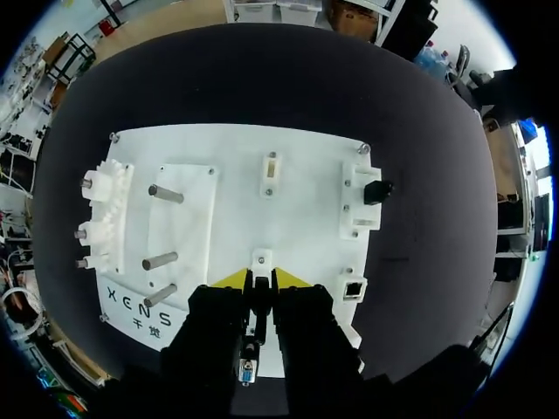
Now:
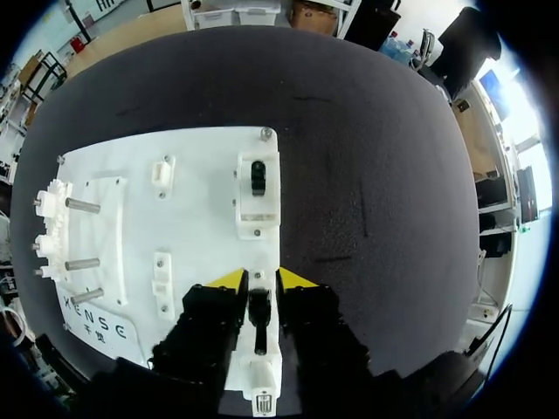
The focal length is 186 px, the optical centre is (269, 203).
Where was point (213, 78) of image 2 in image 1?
[304, 81]
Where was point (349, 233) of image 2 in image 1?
[411, 239]
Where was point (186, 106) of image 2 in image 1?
[282, 104]
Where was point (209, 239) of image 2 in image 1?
[313, 238]
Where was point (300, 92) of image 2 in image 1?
[380, 111]
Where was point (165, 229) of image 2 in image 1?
[269, 225]
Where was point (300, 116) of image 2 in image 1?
[382, 134]
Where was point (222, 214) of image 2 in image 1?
[327, 216]
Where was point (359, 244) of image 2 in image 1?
[415, 249]
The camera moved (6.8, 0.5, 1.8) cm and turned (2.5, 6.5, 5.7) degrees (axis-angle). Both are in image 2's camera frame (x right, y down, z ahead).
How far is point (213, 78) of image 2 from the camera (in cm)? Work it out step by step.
Match in image 1: (304, 81)
Lens distortion: too large to triangulate
Estimated depth ≈ 16.4 cm
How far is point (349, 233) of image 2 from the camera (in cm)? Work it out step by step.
Match in image 1: (411, 239)
Lens distortion: too large to triangulate
Estimated depth ≈ 15.3 cm
